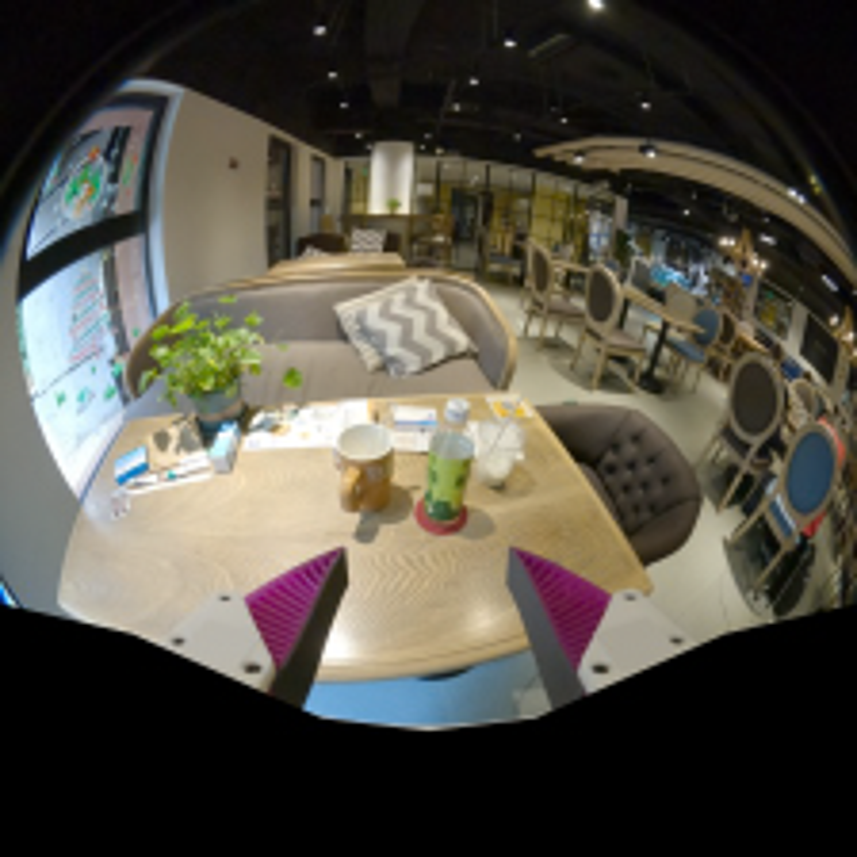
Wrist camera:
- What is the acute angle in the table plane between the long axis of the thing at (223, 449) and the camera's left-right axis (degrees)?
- approximately 77 degrees
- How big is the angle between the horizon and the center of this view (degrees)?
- approximately 37 degrees
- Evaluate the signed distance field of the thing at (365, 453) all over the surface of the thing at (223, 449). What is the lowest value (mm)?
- approximately 246 millimetres
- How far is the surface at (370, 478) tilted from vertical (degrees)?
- approximately 2 degrees
